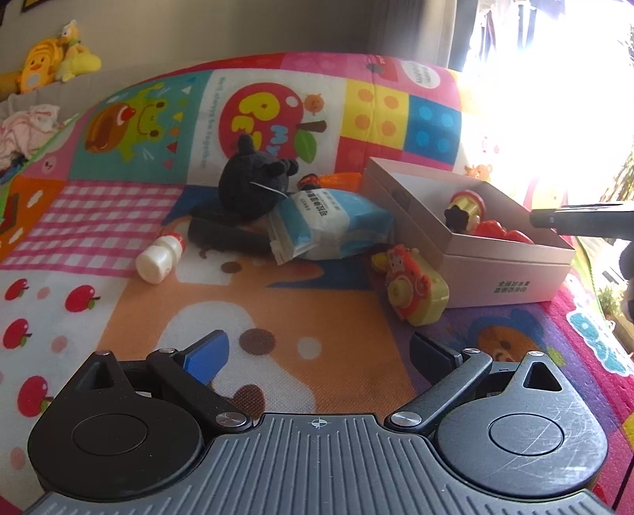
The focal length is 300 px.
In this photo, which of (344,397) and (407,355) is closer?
(344,397)

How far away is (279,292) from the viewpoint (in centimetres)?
22.1

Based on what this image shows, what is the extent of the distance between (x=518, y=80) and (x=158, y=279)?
2.845m

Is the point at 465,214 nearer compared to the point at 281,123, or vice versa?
the point at 465,214

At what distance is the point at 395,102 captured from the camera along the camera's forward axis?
390 mm

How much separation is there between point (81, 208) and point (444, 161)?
21.07 inches

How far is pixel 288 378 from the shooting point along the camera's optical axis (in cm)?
16.0

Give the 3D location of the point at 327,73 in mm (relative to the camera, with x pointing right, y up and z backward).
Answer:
(15, 280, -377)

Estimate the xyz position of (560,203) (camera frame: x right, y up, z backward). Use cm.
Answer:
(56.4, 13.5, -50.5)

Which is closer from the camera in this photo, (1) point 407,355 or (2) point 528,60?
(1) point 407,355

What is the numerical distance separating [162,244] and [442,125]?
0.430 metres

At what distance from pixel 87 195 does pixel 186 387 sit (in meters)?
0.380

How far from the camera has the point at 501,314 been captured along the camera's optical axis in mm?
234

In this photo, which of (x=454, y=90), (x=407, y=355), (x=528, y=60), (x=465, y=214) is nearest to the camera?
(x=407, y=355)

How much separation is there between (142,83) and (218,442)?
20.52 inches

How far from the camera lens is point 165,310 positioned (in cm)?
18.4

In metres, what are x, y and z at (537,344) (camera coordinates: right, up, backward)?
(0.198, -0.075, -0.206)

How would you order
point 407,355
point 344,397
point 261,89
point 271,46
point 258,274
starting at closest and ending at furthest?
point 344,397 → point 407,355 → point 258,274 → point 261,89 → point 271,46

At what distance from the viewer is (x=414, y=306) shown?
20.2 centimetres

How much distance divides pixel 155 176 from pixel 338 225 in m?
0.270

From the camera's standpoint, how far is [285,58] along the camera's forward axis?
0.382 m

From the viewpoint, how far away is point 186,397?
6.8 centimetres

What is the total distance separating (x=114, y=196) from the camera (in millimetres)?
313
